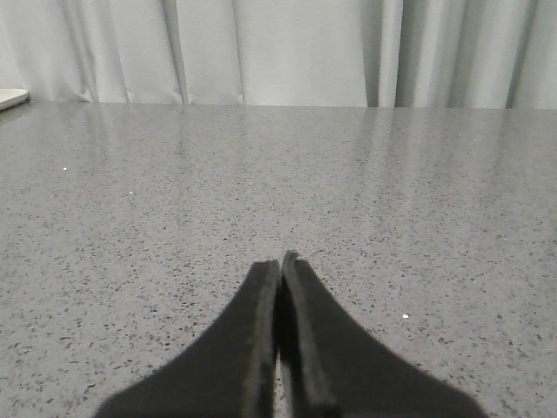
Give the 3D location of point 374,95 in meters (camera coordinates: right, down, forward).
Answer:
(0.152, -0.150, 0.683)

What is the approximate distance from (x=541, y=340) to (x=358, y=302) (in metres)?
0.091

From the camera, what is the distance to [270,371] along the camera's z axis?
0.079 metres

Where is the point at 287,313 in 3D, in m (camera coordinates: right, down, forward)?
(0.002, 0.029, 0.101)

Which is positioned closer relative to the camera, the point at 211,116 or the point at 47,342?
the point at 47,342

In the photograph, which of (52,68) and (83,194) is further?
(52,68)

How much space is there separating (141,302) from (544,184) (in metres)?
0.362

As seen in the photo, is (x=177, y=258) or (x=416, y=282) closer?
(x=416, y=282)

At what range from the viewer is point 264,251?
287mm

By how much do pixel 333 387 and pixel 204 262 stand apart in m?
0.220

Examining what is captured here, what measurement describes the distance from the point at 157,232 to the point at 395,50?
492 mm

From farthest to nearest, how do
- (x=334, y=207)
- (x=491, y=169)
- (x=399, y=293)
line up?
1. (x=491, y=169)
2. (x=334, y=207)
3. (x=399, y=293)

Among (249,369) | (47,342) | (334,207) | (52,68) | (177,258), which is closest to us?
(249,369)

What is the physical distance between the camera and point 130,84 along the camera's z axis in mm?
665

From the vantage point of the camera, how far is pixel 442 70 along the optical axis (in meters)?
0.671

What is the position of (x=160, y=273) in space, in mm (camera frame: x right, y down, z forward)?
(-73, 52, 263)

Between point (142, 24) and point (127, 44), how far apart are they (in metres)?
0.039

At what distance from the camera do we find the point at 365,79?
665 mm

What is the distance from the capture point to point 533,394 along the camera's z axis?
0.607 ft

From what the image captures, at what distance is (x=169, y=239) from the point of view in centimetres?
30.0

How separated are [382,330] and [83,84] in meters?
0.629

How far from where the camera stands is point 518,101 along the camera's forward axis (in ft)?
2.312

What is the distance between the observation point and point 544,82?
674mm
